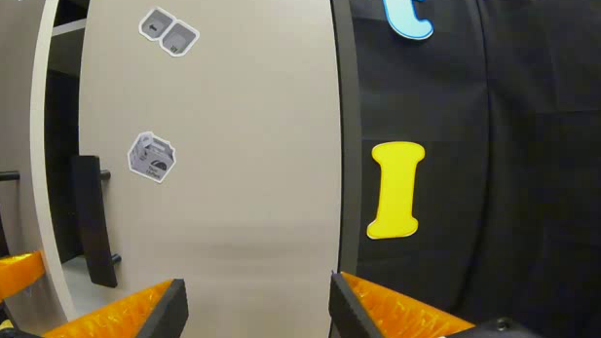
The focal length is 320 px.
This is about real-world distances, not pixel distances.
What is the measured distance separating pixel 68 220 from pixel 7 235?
0.381 m

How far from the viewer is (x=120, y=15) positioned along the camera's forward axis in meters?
0.231

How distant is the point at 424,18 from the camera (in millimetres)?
845

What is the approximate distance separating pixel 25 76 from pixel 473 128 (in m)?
1.057

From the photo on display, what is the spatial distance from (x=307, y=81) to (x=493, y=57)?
932 millimetres

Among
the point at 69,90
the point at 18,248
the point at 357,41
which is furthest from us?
the point at 357,41

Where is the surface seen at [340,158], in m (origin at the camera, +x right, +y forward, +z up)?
(0.034, 0.259, 0.010)

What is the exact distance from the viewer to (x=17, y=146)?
16.8cm

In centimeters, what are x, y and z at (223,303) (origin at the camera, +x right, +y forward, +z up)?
(-6.8, 27.2, -15.0)

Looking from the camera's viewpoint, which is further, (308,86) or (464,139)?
(464,139)

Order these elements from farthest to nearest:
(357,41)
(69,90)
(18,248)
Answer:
1. (357,41)
2. (69,90)
3. (18,248)

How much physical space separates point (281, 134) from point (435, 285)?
976 mm

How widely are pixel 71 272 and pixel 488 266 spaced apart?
1.151 m

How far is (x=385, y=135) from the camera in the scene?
0.873 metres

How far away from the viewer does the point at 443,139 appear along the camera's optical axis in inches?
34.83

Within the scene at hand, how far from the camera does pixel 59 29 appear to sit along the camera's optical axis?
275 millimetres

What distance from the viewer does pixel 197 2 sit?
0.235 m

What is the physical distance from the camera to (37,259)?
0.167m

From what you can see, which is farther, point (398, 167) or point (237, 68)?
point (398, 167)

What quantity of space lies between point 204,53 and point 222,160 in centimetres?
10.7

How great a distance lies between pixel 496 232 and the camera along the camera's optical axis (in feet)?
2.829

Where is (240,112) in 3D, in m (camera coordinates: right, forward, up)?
(-0.049, 0.250, 0.053)

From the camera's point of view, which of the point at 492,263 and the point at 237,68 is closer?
the point at 237,68
